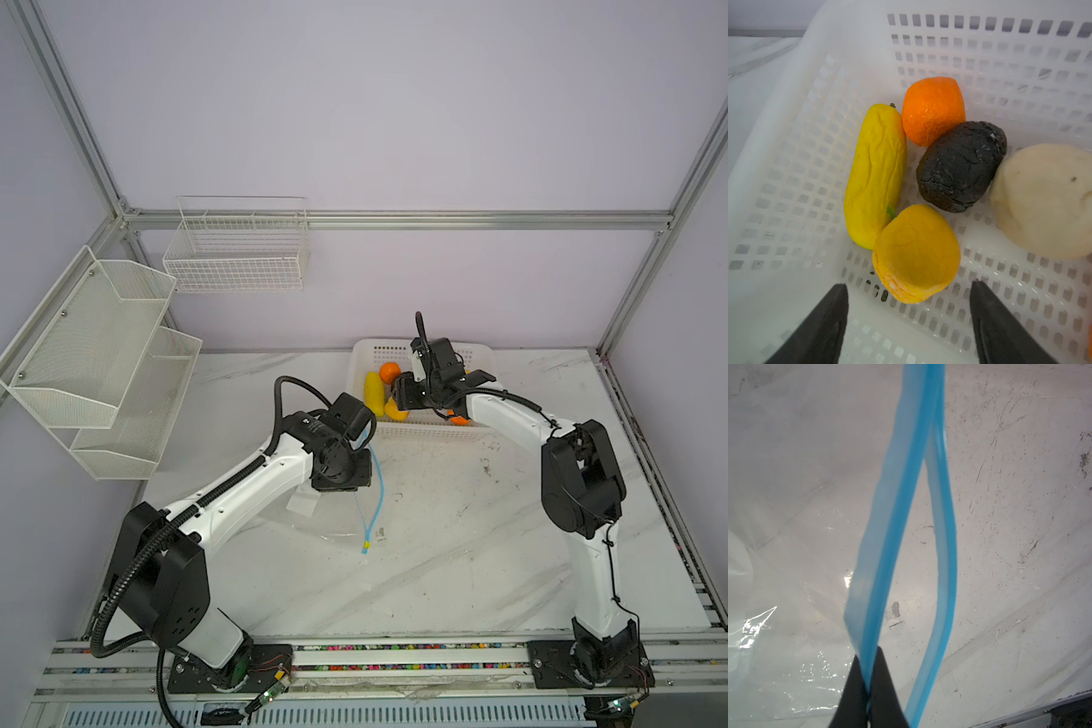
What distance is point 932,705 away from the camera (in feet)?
0.914

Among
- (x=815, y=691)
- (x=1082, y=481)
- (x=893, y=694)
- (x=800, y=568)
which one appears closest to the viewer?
(x=893, y=694)

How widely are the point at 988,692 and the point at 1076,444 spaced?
311 mm

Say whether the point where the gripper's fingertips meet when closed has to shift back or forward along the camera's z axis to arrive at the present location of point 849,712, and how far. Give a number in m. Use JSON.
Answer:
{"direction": "back", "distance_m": 0.034}

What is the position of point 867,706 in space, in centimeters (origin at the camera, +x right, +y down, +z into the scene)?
(-1.4, 5.0, 6.7)

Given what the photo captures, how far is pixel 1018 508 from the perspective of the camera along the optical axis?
265mm

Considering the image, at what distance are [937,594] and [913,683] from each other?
109mm

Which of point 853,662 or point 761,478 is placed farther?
point 761,478

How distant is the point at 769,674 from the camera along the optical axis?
18.9 centimetres

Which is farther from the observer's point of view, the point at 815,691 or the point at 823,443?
the point at 815,691

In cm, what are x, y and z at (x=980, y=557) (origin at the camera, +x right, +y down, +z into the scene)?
(7.8, 1.2, 25.9)

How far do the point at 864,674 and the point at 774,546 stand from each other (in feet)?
0.490

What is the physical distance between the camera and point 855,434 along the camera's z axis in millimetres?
179

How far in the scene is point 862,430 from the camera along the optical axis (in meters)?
0.180

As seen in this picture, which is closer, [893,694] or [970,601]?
[893,694]

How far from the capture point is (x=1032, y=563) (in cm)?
29.0

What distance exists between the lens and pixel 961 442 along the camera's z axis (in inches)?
8.71

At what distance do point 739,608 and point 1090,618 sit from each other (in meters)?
0.453

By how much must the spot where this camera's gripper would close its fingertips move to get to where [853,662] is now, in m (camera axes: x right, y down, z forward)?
(-0.003, -0.006, -0.013)

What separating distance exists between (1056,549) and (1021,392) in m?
0.179

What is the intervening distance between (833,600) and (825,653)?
0.057 m

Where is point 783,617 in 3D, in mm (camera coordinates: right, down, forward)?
(-126, 66, 184)

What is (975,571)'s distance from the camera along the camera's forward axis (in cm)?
26.0

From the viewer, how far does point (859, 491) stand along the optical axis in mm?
190

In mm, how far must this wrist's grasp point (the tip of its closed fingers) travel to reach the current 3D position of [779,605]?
139

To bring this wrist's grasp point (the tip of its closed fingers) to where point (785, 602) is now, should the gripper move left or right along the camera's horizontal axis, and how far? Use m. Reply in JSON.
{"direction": "left", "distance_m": 0.102}

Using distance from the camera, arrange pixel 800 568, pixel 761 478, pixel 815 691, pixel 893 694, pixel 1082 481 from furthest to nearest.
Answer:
pixel 1082 481 > pixel 815 691 > pixel 800 568 > pixel 761 478 > pixel 893 694
